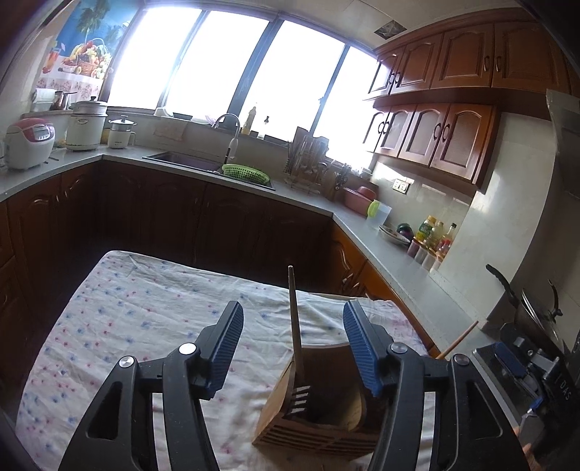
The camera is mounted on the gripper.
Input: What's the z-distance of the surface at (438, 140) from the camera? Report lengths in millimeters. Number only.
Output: 865
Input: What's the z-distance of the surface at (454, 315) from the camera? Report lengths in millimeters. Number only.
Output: 590
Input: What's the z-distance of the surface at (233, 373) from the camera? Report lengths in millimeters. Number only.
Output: 279
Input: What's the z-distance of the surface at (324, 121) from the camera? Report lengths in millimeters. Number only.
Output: 1667
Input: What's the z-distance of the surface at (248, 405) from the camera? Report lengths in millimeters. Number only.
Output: 240
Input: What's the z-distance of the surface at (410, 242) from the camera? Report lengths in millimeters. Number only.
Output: 1106
